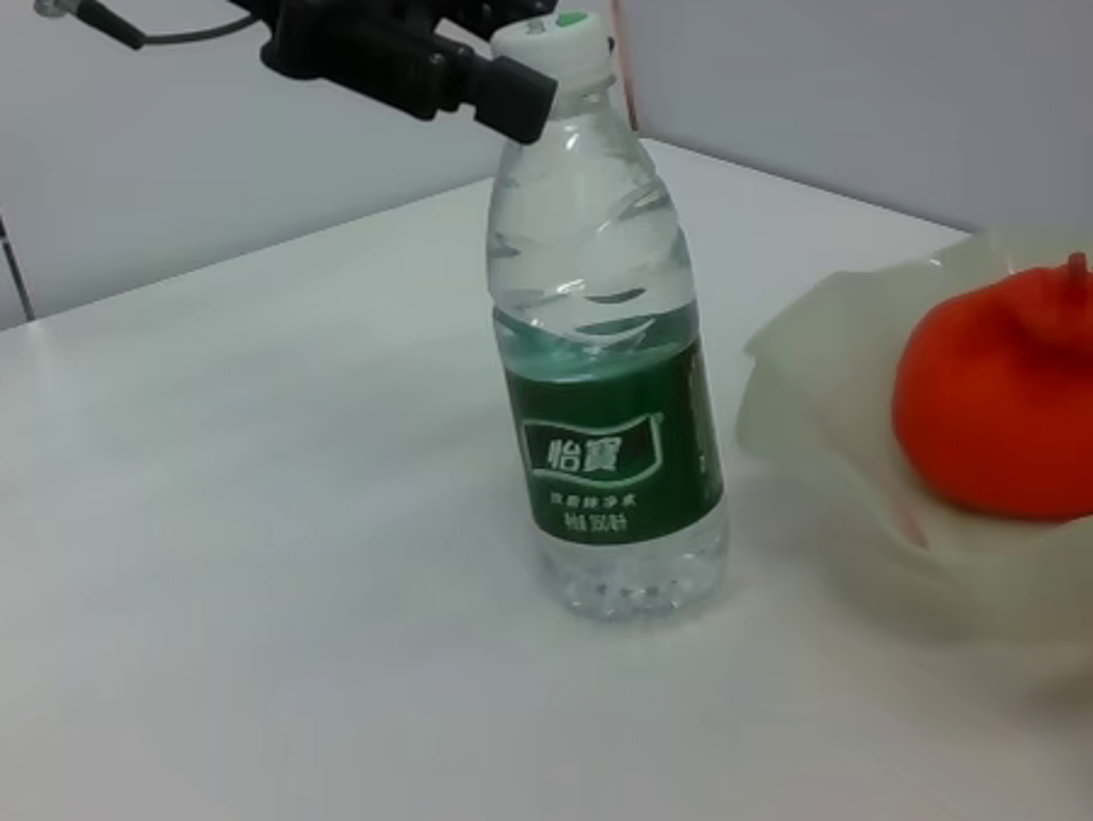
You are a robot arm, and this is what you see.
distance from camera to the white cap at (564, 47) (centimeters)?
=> 39.2 cm
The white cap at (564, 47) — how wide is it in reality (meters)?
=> 0.019 m
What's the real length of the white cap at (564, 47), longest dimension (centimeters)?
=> 2.6 cm
